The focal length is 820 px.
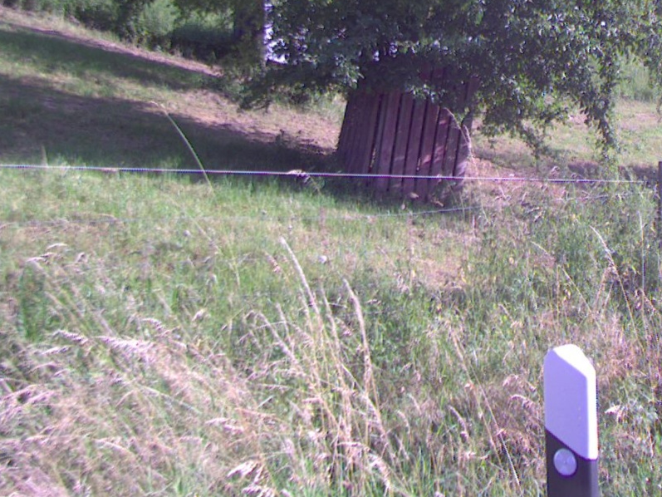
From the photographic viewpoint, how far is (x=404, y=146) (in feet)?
34.6

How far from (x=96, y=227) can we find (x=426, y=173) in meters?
5.25

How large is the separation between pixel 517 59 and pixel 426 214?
211cm

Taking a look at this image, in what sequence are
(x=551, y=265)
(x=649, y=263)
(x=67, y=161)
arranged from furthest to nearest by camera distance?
(x=67, y=161)
(x=649, y=263)
(x=551, y=265)

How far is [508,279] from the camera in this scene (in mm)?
5326

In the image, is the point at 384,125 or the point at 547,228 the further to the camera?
the point at 384,125

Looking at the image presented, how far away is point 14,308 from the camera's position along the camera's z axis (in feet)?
16.7

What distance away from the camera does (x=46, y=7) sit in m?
25.0

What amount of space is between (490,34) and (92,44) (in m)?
12.8

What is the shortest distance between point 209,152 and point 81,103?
2.60 metres

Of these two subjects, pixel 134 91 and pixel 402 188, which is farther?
pixel 134 91

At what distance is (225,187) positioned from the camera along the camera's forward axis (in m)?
8.77

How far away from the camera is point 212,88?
52.1 feet

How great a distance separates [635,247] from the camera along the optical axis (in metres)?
5.93

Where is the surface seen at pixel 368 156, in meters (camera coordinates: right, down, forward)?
(0.49, -1.12, 10.61)

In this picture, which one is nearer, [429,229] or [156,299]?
[156,299]

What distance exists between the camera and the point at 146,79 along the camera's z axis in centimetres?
1625

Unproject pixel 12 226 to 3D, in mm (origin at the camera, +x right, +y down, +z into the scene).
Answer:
(-2167, -166, 6327)

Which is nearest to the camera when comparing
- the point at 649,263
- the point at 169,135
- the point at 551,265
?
the point at 551,265

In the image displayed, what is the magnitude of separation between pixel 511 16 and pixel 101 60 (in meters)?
10.1

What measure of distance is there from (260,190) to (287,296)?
3578mm

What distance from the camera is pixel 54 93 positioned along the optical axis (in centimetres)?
1267

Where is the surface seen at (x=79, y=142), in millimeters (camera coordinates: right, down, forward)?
(-2813, -1193, 10149)
